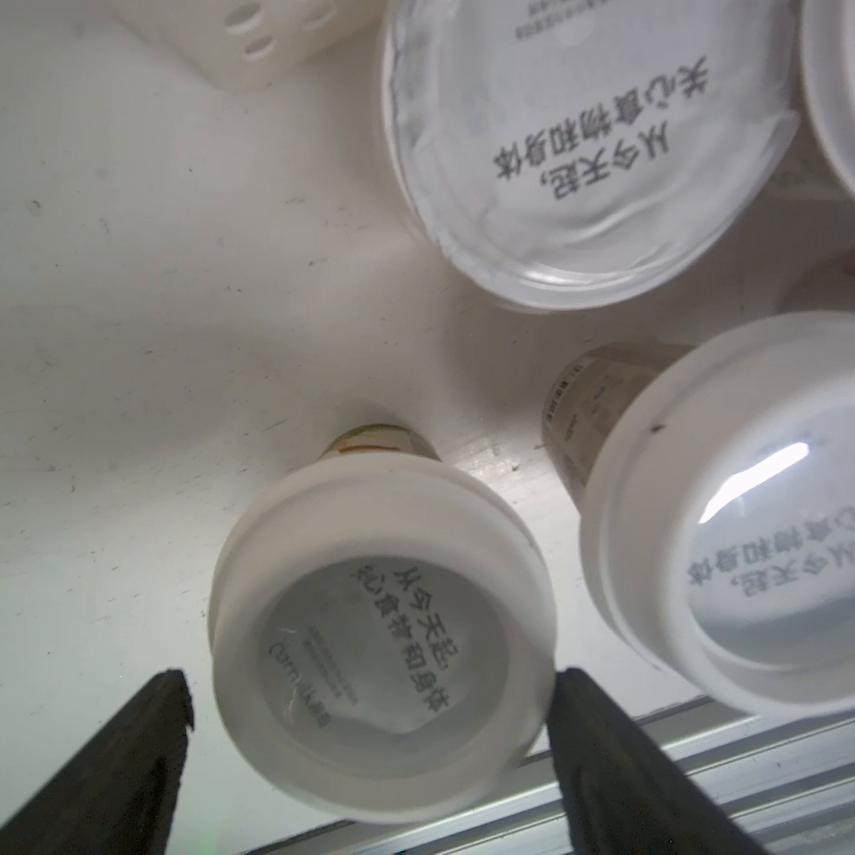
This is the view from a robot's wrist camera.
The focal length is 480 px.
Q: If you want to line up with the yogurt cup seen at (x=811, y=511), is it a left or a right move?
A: Right.
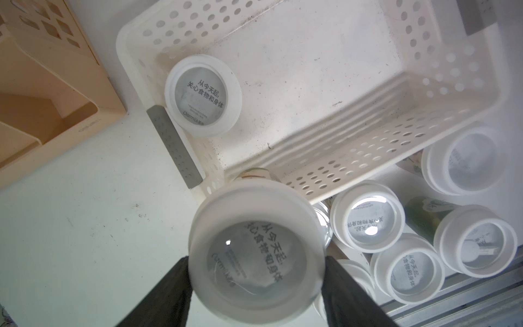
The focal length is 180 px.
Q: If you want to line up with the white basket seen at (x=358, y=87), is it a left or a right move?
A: Right.
